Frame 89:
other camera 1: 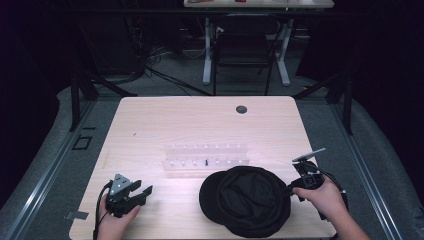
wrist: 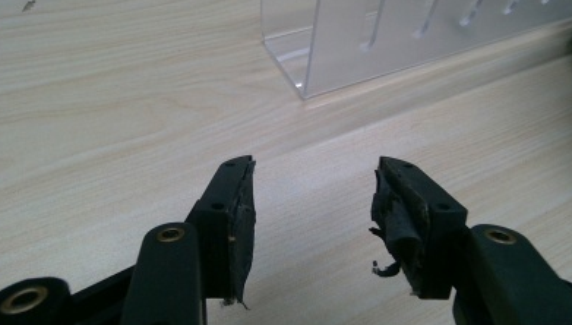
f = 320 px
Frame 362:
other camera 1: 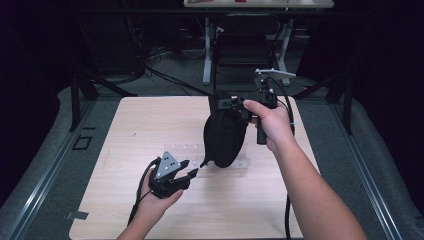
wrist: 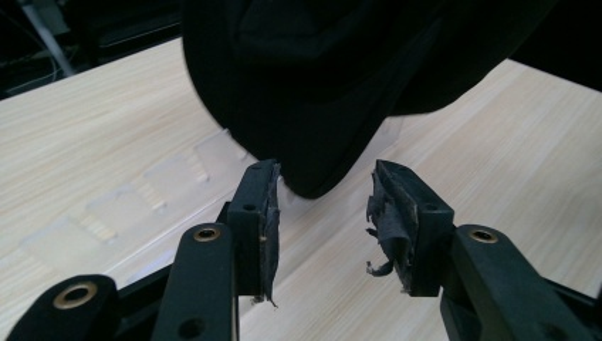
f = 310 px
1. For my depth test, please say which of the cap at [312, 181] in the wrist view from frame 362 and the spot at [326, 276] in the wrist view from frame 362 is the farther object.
the spot at [326, 276] in the wrist view from frame 362
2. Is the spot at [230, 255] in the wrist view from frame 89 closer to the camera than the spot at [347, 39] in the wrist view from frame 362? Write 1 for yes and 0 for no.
1
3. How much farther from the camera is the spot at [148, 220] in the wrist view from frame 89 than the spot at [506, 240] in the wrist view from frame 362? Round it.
3 inches
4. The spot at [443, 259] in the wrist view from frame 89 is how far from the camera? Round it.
3 inches
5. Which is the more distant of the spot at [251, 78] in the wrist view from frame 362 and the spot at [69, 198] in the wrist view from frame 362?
the spot at [69, 198] in the wrist view from frame 362
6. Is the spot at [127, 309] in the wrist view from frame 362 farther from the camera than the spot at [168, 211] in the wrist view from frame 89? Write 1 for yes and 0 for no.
0
